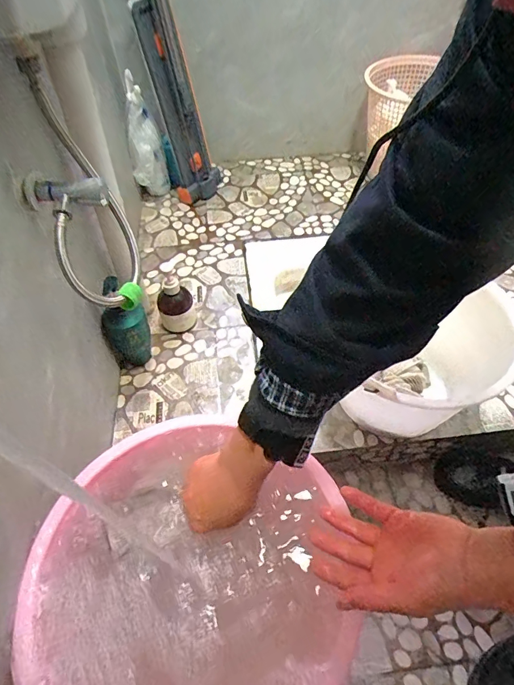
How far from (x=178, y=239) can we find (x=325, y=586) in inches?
33.80

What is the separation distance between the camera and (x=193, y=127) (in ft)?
3.621

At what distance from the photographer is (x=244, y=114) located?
116.7 cm

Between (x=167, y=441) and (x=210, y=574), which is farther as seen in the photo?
(x=167, y=441)

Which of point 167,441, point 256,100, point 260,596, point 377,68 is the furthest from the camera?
point 256,100

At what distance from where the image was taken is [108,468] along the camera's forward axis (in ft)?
1.565

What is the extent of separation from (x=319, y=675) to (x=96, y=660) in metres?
0.197

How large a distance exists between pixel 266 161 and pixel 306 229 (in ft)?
1.093

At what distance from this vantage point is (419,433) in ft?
2.203

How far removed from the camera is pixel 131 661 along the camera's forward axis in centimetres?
35.8

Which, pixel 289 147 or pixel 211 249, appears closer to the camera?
pixel 211 249

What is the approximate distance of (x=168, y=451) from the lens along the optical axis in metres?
0.490

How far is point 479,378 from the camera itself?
68.1 centimetres

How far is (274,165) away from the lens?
1239mm

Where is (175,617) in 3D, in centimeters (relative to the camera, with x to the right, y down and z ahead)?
(-7.6, 25.7, 38.0)

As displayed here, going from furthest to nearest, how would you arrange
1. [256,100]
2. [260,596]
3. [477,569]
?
[256,100]
[260,596]
[477,569]

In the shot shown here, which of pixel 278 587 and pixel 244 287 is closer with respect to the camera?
pixel 278 587

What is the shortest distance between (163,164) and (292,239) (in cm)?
41.4

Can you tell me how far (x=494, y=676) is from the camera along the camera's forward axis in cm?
53.3

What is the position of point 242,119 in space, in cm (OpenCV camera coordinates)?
(-4.2, -64.2, 116.5)

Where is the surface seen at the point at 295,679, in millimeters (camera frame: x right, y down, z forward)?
(33, 290, 349)

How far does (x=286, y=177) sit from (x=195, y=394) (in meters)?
0.764

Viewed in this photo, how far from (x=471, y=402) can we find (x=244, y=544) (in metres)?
0.334
